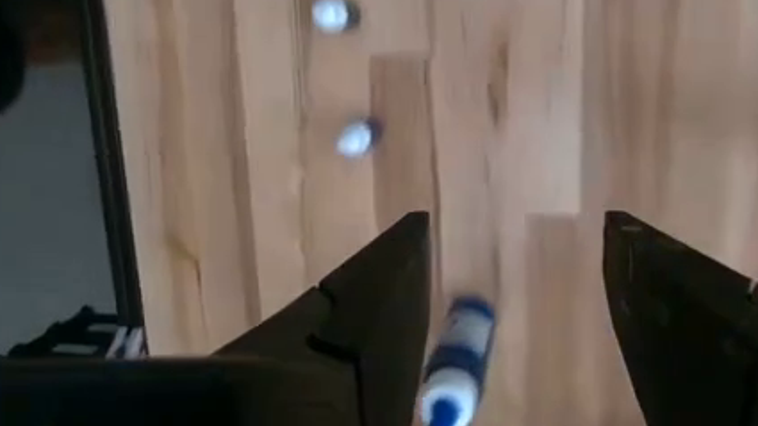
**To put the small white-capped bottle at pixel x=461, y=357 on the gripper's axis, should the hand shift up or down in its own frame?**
down

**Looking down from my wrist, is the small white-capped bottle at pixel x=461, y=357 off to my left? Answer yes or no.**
Yes

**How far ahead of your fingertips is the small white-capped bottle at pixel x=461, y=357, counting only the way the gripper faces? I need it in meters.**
0.158

